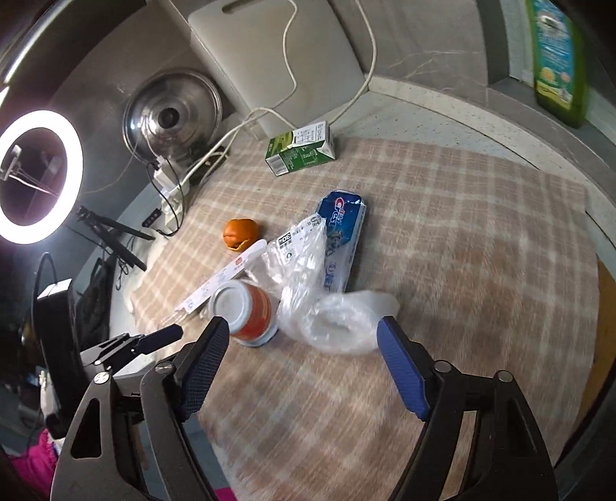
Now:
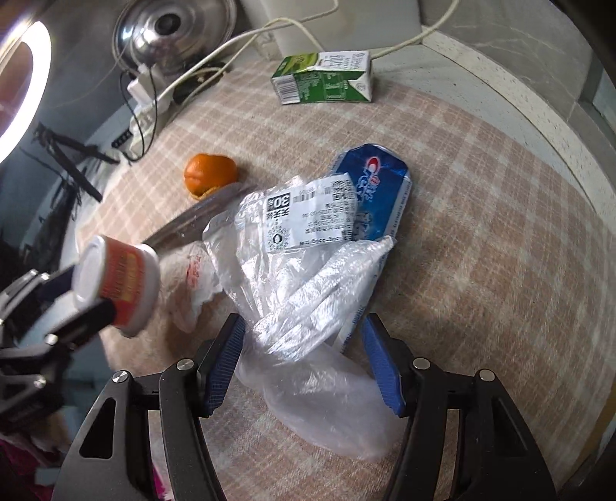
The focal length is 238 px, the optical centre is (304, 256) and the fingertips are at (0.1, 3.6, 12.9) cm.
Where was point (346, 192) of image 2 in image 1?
[318, 221]
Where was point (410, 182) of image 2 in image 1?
[365, 206]
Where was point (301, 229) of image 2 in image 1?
[301, 246]
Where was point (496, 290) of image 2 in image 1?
[435, 250]
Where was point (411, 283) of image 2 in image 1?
[378, 264]
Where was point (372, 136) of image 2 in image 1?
[339, 184]
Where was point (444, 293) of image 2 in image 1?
[399, 262]
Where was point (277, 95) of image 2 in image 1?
[272, 170]
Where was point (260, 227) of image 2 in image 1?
[277, 254]
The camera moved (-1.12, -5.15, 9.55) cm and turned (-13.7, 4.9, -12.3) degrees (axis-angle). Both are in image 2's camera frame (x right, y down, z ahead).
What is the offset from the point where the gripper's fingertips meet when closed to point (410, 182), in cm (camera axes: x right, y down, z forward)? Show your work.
In image 1: (365, 206)
Lens distortion: too large to triangulate
Estimated depth ≈ 15.3 cm
Right of the camera ≈ 7.7 cm
Down from the camera ≈ -5.3 cm
Offset = (right, down, depth) - fingertips = (7.7, -5.3, 15.3) - (0.1, 3.6, 12.9) = (7.6, -8.9, 2.4) cm
Between the fingers? no
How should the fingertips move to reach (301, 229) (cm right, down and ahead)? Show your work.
In image 1: (301, 246)
Lens distortion: small
Without the rotation = (301, 246) rotated by (13.7, -4.9, 12.3) degrees = (289, 185)
Shift in y = 185 - 229 = -44 px
Pixels from centre = 185 - 256 = -71 px
Depth = (focal length × move down - pixels from centre × move ahead) / shift = (238 × (-5.15) - (-71) × 9.55) / (-44) = (-1225.7 - (-678.05)) / (-44) = -547.65 / (-44) = 12.4 cm
Right of the camera = (x - centre x) × depth / focal length = (301 - 304) × 12.4 / 238 = -0.2 cm
Down from the camera = (y - centre y) × depth / focal length = (229 - 256) × 12.4 / 238 = -1.4 cm
Offset = (right, down, depth) - fingertips = (-0.2, -1.4, 12.4) - (0.1, 3.6, 12.9) = (-0.3, -5.0, -0.5) cm
Between the fingers? no
